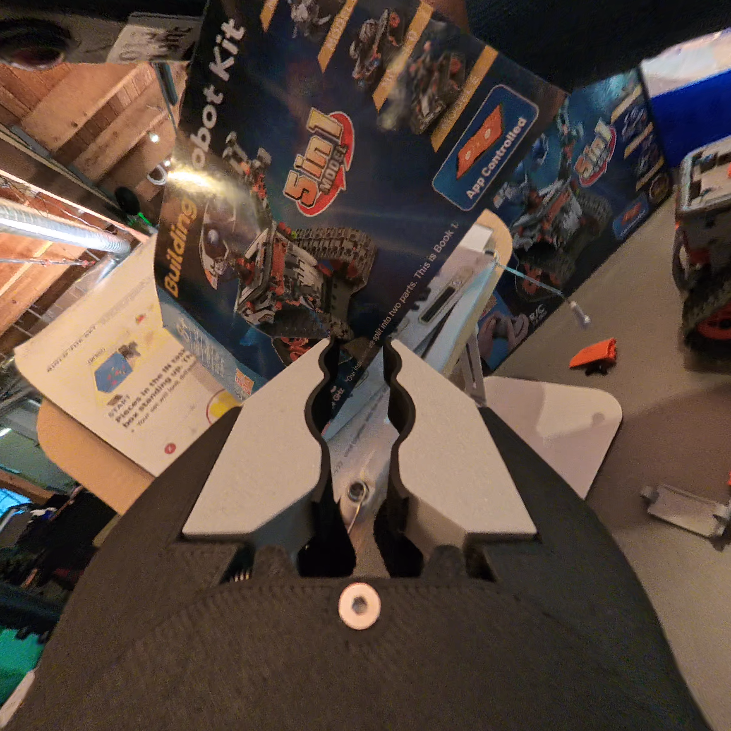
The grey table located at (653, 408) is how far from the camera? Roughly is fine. roughly 275mm
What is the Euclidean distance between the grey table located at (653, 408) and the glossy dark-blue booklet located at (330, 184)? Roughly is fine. roughly 308mm
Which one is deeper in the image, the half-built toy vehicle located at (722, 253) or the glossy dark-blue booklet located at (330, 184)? the half-built toy vehicle
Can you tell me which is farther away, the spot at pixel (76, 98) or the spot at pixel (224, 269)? the spot at pixel (76, 98)
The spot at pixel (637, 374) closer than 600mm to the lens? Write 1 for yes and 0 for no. 1
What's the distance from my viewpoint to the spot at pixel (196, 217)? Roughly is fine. roughly 150mm
